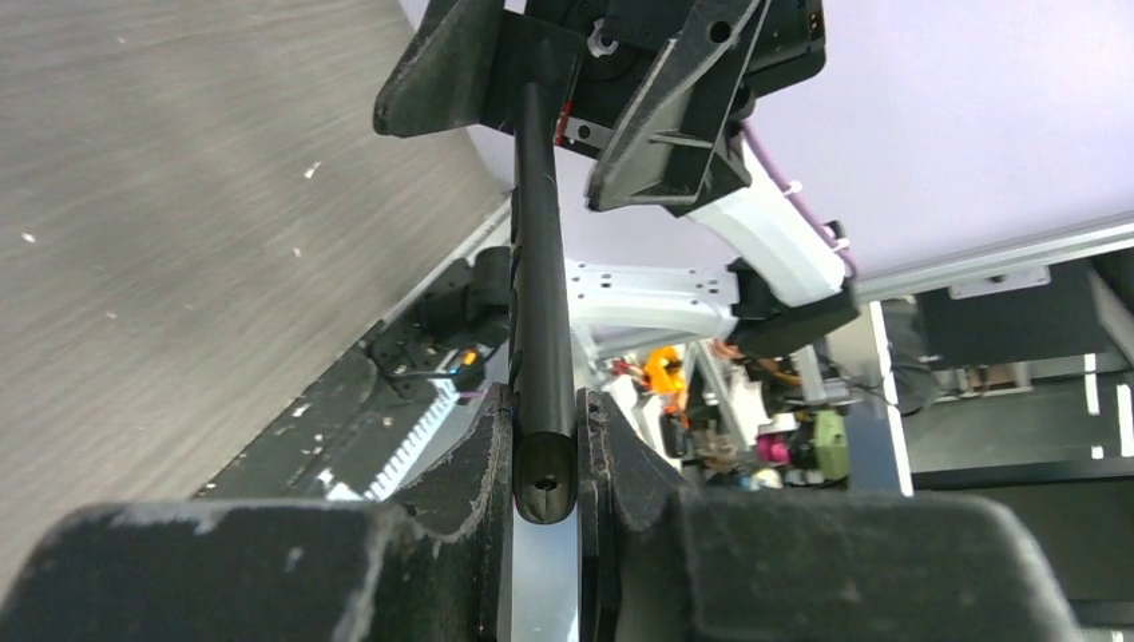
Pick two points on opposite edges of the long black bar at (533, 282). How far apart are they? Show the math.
Physical size ≈ 1.3 cm
Endpoints: (513, 283), (565, 281)
Apparent size = √((565 - 513)² + (283 - 281)²) = 52 px
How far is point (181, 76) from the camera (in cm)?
46.0
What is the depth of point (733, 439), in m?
1.503
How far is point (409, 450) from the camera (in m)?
0.575
